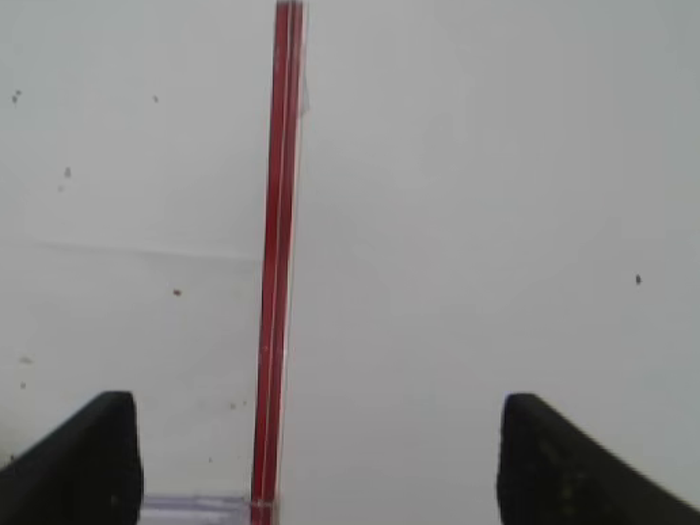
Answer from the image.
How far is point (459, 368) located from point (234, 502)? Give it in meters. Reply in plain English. The vector from point (459, 368) to point (234, 502) has a length of 0.115 m.
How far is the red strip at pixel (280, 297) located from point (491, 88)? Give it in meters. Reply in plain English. The vector from the red strip at pixel (280, 297) to point (491, 88) has a length of 0.120 m.
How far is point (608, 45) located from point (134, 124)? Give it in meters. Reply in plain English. The vector from point (608, 45) to point (134, 124) has a length of 0.189 m.
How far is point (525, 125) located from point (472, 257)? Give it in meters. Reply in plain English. The vector from point (525, 125) to point (472, 257) has a length of 0.057 m.
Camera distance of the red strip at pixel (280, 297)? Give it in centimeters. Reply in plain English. From the viewpoint of this photo, the red strip at pixel (280, 297) is 27.5 cm away.
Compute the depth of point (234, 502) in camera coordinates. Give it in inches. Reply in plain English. Measured from the camera, point (234, 502) is 11.5 in away.
